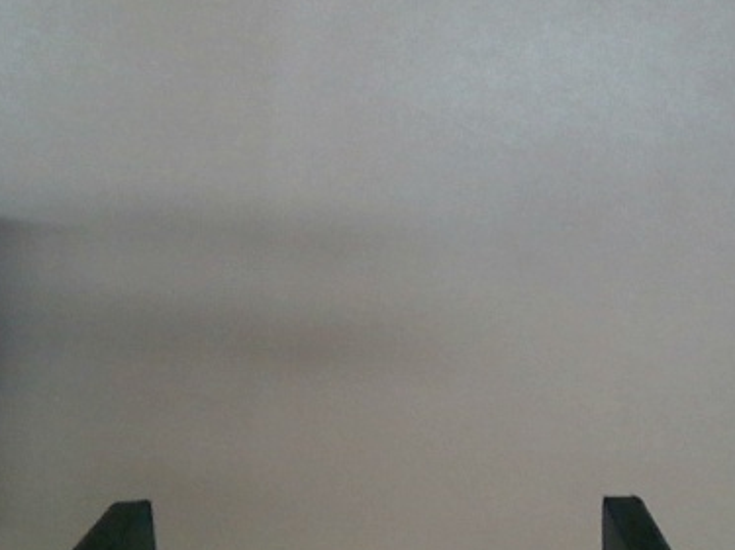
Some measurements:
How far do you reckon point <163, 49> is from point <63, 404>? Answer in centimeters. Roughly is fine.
roughly 30cm
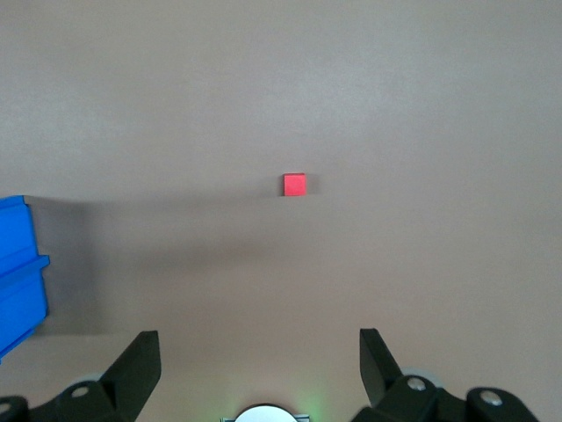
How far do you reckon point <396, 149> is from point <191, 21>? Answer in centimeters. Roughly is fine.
roughly 40cm
